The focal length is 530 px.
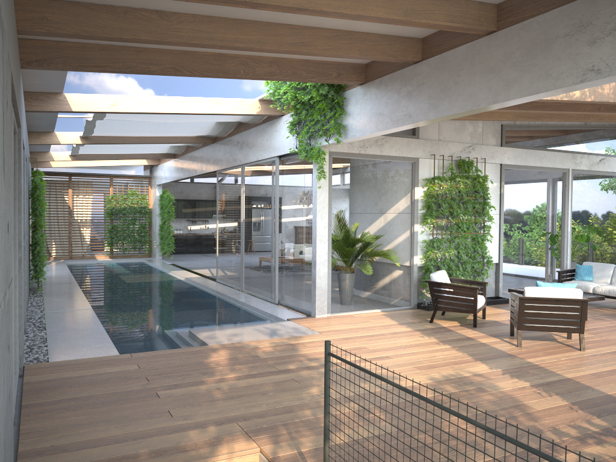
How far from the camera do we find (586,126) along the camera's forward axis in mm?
11352

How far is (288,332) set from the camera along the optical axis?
738cm

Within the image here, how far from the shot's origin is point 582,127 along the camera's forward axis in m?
11.3

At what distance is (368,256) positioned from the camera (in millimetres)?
8971

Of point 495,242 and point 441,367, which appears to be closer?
point 441,367

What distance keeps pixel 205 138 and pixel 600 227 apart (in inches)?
367

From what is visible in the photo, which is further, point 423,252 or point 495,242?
point 495,242

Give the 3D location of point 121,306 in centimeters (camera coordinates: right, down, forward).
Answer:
(-345, 140, 986)

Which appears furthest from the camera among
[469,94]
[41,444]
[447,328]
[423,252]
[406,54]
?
[423,252]

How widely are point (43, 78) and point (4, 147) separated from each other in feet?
17.2

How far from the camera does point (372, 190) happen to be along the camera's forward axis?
8.97 meters

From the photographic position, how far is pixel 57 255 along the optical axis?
1908 centimetres

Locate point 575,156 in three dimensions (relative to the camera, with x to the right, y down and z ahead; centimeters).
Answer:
(562, -157, 1119)

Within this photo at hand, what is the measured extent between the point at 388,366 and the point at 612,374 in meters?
2.31

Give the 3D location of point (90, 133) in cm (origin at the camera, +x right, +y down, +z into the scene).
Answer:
(-451, -203, 1106)

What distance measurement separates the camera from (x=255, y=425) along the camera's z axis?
410 cm

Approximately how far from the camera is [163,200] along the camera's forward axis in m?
18.9

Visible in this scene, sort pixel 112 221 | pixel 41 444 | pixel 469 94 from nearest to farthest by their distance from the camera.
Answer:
pixel 41 444 → pixel 469 94 → pixel 112 221

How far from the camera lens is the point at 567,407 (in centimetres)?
455

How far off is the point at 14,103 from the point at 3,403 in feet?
9.01

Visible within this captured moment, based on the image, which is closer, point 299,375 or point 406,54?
point 299,375

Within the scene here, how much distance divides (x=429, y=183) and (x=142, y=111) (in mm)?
4933

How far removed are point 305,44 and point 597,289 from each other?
289 inches
